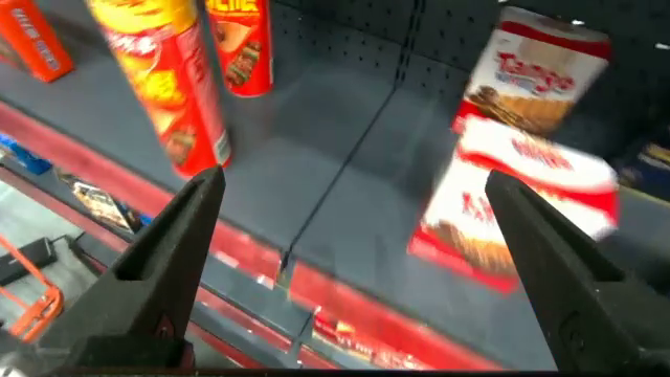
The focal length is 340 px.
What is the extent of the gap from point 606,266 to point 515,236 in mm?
26

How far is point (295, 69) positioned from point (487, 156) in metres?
0.329

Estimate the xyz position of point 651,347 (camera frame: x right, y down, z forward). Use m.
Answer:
(0.058, 0.029, 0.062)

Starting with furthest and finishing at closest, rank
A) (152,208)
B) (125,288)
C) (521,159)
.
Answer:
(152,208) → (521,159) → (125,288)

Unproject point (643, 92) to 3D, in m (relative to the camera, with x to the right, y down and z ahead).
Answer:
(0.351, -0.107, 0.385)

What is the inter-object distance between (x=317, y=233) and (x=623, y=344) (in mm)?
287

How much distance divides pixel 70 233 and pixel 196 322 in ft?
2.015

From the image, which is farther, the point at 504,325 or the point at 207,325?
the point at 207,325

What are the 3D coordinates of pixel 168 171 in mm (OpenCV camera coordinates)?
(-179, -17, 371)

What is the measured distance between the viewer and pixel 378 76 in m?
0.488

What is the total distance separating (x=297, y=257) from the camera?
32.8cm

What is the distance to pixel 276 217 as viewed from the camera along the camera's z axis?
34.9cm

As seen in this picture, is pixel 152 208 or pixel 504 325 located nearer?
pixel 504 325

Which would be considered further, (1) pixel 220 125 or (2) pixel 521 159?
(1) pixel 220 125

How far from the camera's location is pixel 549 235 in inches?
3.51

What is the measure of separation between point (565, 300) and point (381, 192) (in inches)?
11.60

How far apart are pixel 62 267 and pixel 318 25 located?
1233mm

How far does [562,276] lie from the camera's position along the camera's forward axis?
8.2 cm

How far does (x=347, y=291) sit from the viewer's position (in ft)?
1.032

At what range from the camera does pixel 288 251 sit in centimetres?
33.1

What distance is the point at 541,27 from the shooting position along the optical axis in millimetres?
362

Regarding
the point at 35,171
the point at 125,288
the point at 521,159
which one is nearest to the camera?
the point at 125,288

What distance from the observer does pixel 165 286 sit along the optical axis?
0.078 m
